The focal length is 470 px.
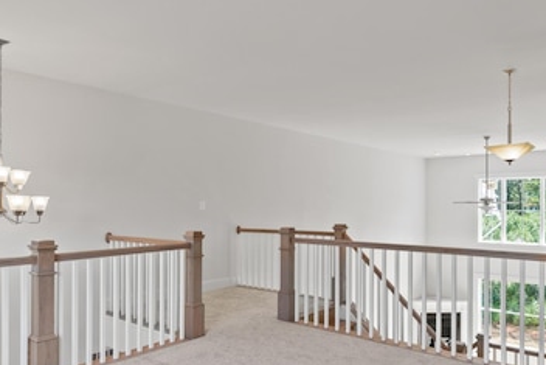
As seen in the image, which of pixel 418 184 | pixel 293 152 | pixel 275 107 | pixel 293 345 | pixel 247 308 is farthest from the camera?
pixel 418 184

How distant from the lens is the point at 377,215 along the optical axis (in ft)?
33.9

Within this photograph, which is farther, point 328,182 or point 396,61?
point 328,182

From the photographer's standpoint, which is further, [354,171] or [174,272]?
[354,171]

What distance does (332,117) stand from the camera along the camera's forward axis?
7010 millimetres

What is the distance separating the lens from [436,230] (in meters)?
12.1

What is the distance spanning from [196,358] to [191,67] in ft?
8.73

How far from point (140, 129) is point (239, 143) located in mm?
1773

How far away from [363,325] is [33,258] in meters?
3.20

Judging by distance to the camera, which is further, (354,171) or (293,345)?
(354,171)

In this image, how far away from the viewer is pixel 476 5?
10.5 ft

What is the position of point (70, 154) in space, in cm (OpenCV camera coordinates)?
(-221, -30, 499)

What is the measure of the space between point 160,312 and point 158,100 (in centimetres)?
289

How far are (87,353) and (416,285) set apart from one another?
9828 millimetres

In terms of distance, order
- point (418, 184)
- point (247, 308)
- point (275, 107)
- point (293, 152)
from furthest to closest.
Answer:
point (418, 184)
point (293, 152)
point (275, 107)
point (247, 308)

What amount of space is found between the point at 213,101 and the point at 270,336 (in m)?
3.06

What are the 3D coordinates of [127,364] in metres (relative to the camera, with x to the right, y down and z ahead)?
(-1.11, 1.39, 3.46)

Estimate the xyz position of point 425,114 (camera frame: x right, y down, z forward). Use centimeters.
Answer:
(213, -94, 675)

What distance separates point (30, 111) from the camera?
468 cm

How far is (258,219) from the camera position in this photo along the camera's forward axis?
732 centimetres

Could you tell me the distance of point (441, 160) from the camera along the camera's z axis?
12.2 meters

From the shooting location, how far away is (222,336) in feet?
13.9

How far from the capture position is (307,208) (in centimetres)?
842
